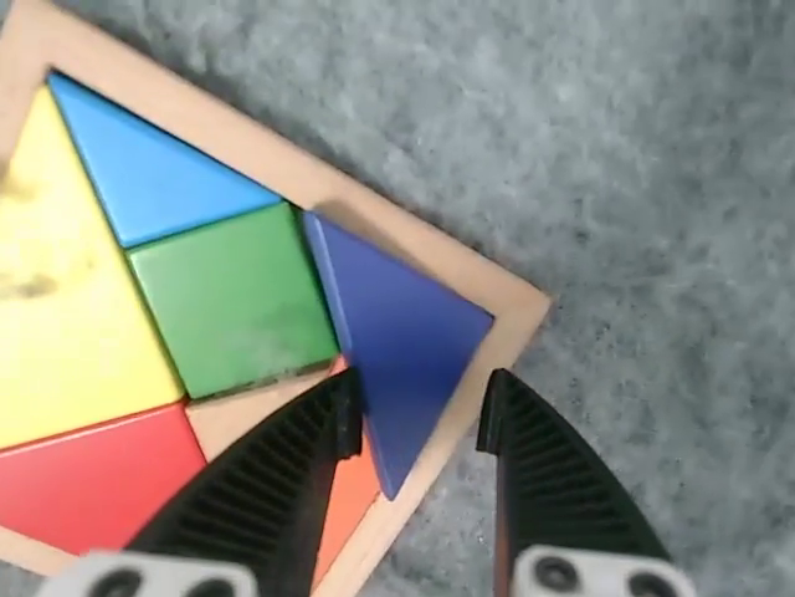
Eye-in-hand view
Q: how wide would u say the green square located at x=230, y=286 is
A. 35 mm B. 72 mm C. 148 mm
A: A. 35 mm
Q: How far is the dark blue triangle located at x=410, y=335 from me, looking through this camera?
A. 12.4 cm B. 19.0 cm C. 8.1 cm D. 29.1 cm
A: A. 12.4 cm
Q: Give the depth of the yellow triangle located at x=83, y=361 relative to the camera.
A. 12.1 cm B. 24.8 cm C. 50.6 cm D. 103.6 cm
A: A. 12.1 cm
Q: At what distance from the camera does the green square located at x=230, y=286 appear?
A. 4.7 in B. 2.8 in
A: A. 4.7 in
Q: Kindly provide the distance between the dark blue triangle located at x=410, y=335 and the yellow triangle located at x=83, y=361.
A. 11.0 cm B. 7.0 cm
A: B. 7.0 cm
